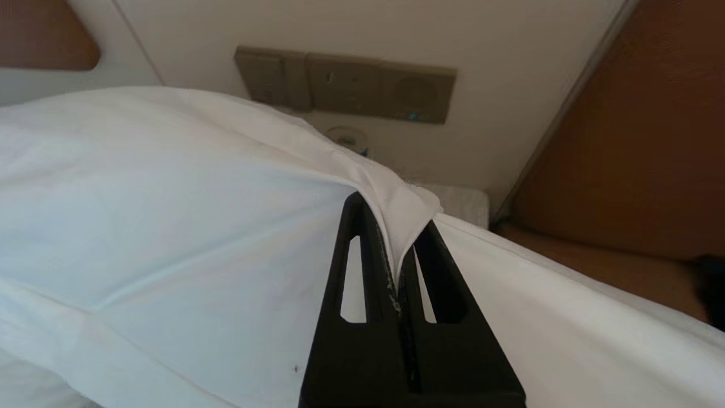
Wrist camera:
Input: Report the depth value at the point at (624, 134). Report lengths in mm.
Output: approximately 468 mm
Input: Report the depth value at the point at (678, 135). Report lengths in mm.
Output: approximately 448 mm
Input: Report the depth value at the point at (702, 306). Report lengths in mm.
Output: approximately 678 mm
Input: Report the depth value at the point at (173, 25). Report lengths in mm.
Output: approximately 486 mm
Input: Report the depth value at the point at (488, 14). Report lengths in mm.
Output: approximately 409 mm
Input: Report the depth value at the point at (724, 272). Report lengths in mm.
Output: approximately 653 mm
